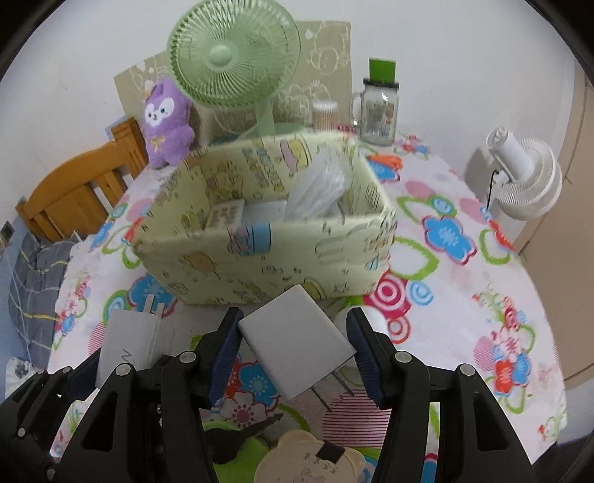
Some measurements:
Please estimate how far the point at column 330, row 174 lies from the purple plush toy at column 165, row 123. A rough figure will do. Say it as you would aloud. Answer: forty-two centimetres
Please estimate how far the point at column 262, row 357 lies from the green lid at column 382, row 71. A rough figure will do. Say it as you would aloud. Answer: forty-seven centimetres
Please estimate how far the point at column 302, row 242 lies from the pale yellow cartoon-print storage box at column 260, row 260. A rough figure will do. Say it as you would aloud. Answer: three centimetres
